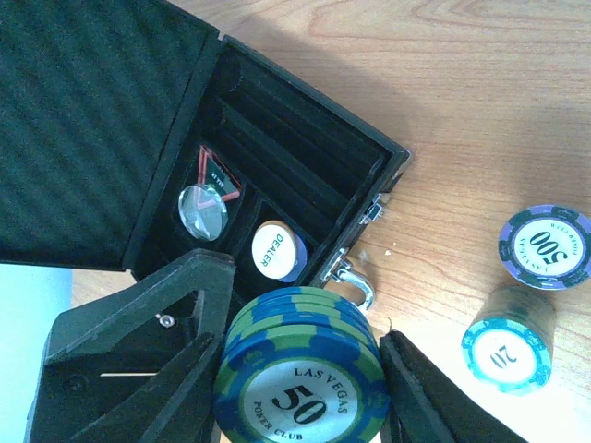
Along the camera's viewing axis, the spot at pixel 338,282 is 28.2 cm out.
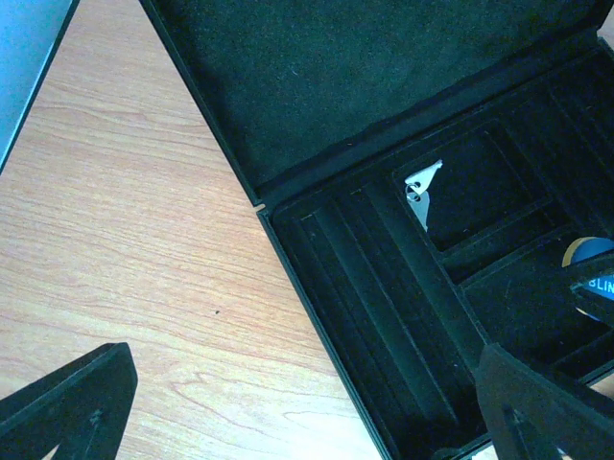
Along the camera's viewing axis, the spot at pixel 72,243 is 29.3 cm out.
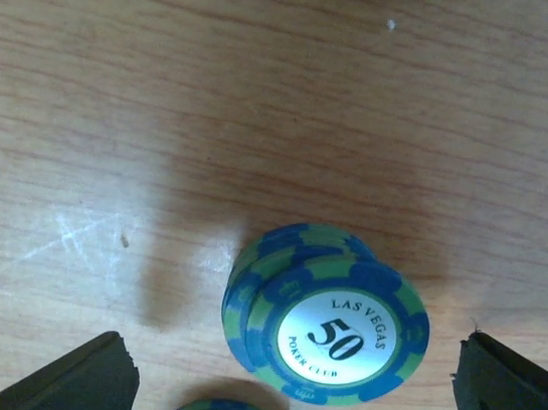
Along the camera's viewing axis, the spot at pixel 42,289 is 10.4 cm out.
